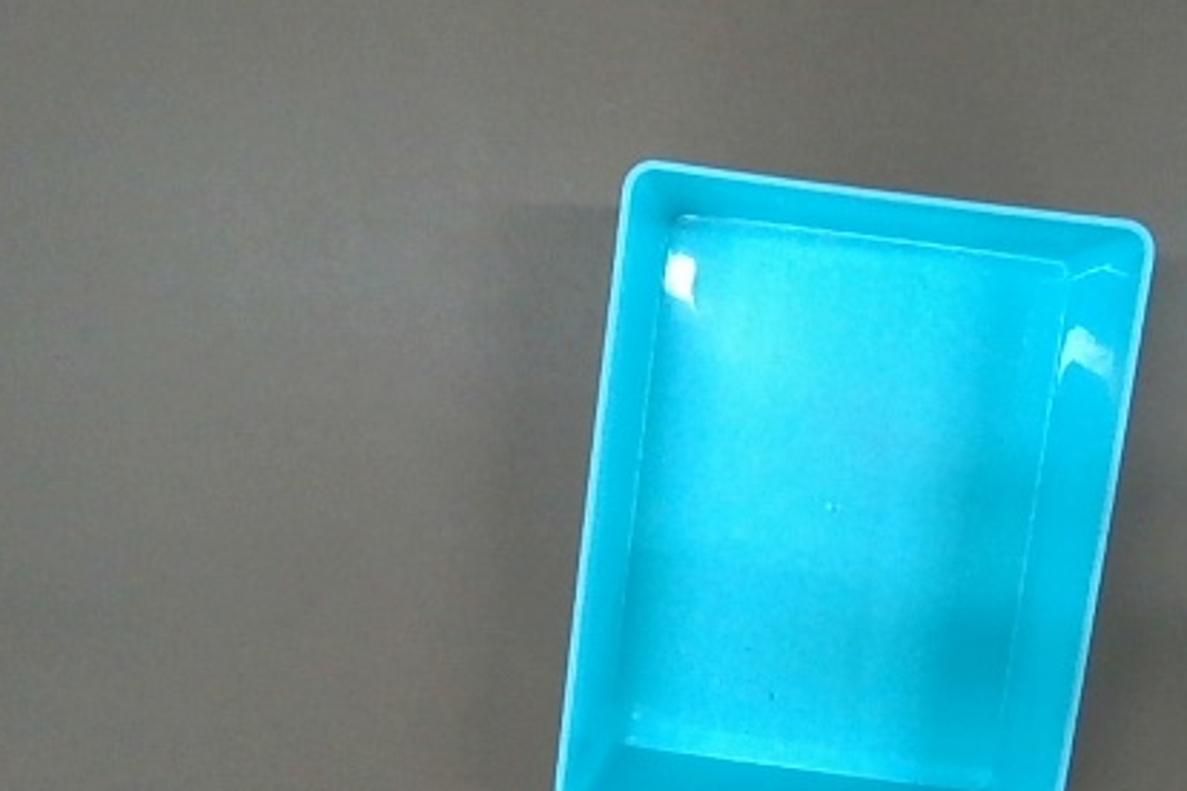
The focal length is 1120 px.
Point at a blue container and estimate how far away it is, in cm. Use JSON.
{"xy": [864, 388], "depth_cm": 60.9}
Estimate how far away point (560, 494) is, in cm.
61.9
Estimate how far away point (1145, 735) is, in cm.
62.7
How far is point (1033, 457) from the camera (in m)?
0.61
